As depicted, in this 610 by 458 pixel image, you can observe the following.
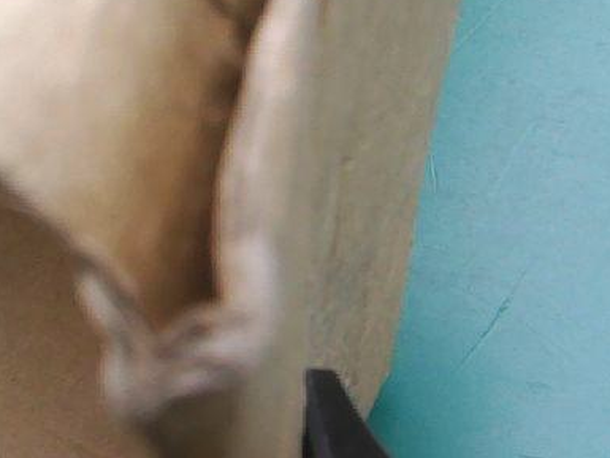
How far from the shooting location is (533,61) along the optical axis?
27.8 centimetres

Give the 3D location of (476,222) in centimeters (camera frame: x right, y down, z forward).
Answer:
(5.6, -0.2, 26.0)

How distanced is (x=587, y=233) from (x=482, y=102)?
0.06 m

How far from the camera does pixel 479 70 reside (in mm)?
281

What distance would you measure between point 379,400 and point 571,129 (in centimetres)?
11.0

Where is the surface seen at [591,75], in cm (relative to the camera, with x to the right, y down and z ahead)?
(9.7, -5.2, 27.2)

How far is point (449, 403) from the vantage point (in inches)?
9.49

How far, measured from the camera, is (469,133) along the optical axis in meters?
0.27

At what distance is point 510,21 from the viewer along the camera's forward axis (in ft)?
0.94

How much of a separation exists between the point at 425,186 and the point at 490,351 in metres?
0.06

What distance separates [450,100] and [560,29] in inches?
1.81

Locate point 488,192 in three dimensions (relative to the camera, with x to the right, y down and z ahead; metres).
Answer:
(0.061, -0.012, 0.263)

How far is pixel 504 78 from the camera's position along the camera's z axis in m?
0.28

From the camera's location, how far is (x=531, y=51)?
280 mm

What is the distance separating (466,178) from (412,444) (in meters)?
0.09

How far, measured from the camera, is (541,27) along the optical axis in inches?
11.14

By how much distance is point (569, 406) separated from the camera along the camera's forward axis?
0.23 metres
